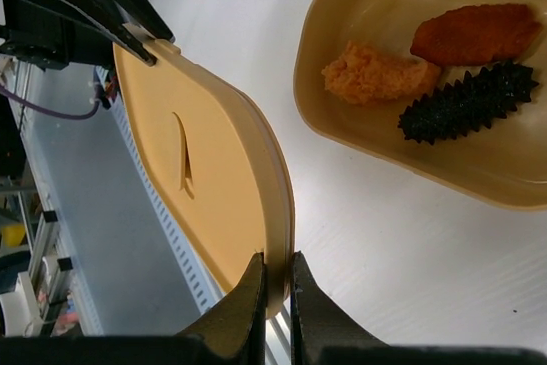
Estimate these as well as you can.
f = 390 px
Input: Need the food @ (470, 34)'s length. Round it. Tell me briefly.
Output: The real-world length of the food @ (470, 34) comes to approximately 6cm.
Input: quick check: the lid or the food @ (470, 34) closer to cam? Answer in a sentence.
Output: Comparing how far the lid and the food @ (470, 34) are from the camera, the nearer is the lid.
Input: If you measured straight from the food @ (470, 34) to the lid @ (207, 146) with a ruler, what would you get? Round it. Tell me briefly.
Output: From the food @ (470, 34) to the lid @ (207, 146) it is 15cm.
